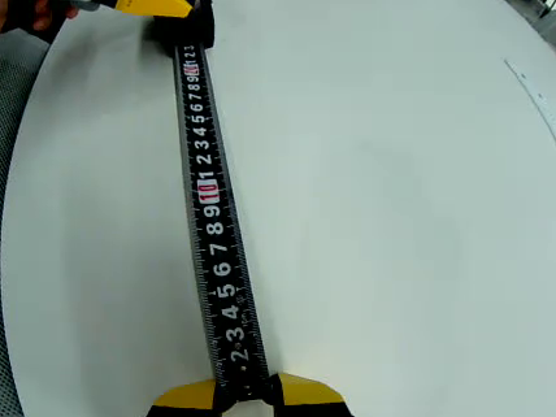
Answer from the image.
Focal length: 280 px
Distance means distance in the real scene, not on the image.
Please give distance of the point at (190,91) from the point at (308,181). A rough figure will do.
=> Somewhere around 9 cm.
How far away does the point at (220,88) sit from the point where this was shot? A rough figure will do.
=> It's roughly 17 cm from the lens.
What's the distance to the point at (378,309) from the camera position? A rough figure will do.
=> 13 cm.
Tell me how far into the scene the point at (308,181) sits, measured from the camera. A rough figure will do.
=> I'd estimate 15 cm.
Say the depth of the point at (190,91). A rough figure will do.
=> The depth is 16 cm.
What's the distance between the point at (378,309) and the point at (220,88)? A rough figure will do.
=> About 17 cm, straight-line.
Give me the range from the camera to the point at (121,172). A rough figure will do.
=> Estimated at 15 cm.
